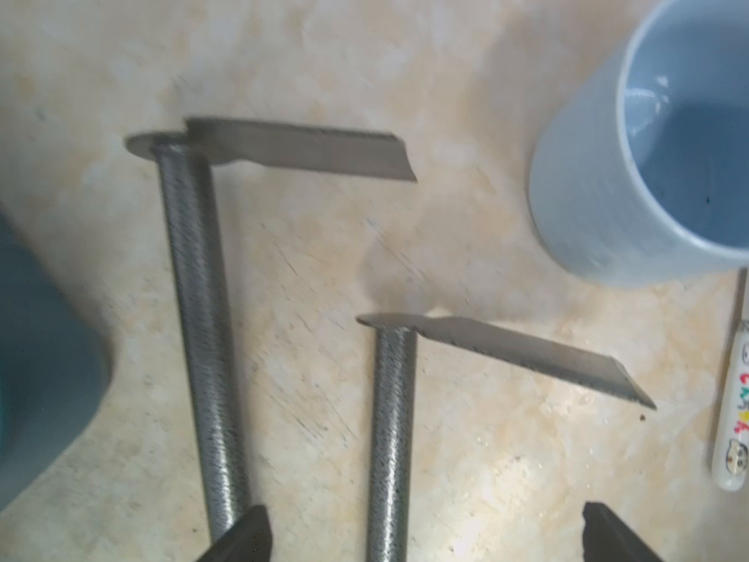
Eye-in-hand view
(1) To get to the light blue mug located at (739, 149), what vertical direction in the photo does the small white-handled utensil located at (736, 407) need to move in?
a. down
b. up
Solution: b. up
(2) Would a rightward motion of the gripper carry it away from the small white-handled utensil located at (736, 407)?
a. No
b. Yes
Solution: a. No
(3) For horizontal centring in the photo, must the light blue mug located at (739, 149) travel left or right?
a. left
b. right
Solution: a. left
